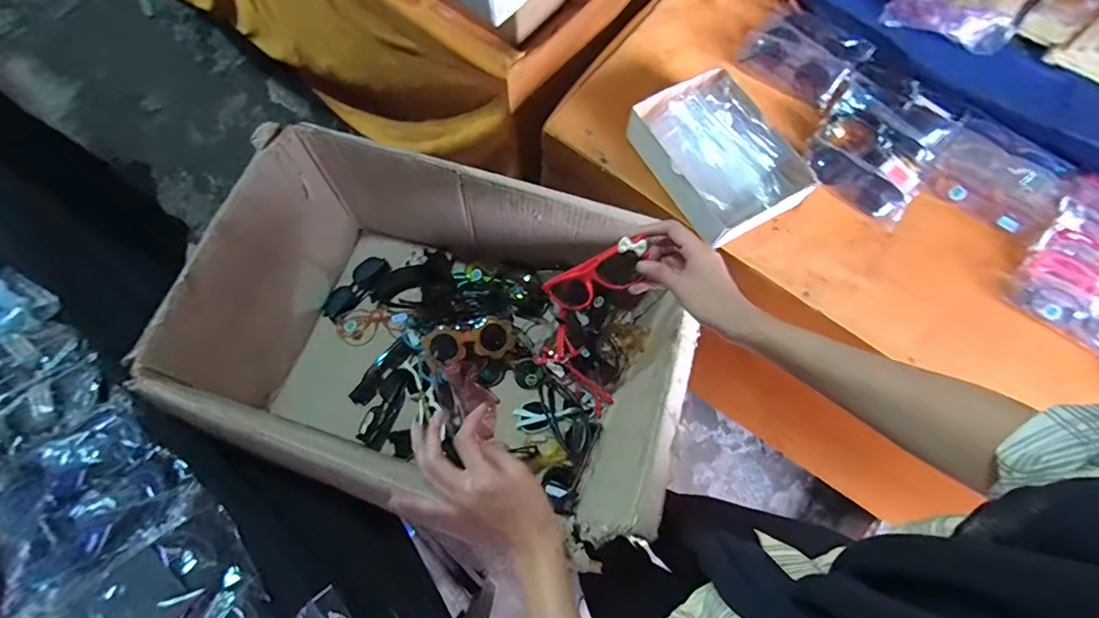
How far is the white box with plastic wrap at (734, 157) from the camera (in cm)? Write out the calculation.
Edges: (667, 87), (768, 221)
Actual span ≈ 21.7 cm
Apparent span = √((768 − 667)² + (221 − 87)²) = 168 px
Focal length ≈ 490 px
Distance from the camera = focal length × actual span ÷ apparent span = 490 × 21.7 ÷ 168 = 63.3 cm
